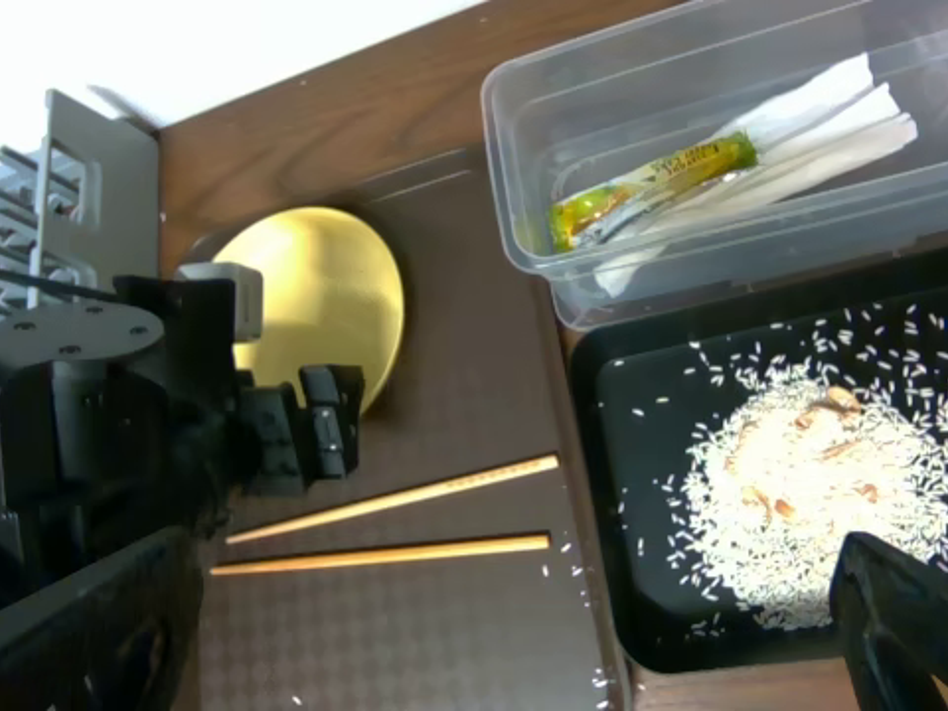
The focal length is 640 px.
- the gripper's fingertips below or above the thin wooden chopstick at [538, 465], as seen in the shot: Below.
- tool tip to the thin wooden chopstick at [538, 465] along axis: 0.261 metres.
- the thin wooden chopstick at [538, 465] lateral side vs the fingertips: Right.
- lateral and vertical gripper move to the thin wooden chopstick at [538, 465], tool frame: Right by 0.017 metres and down by 0.158 metres.
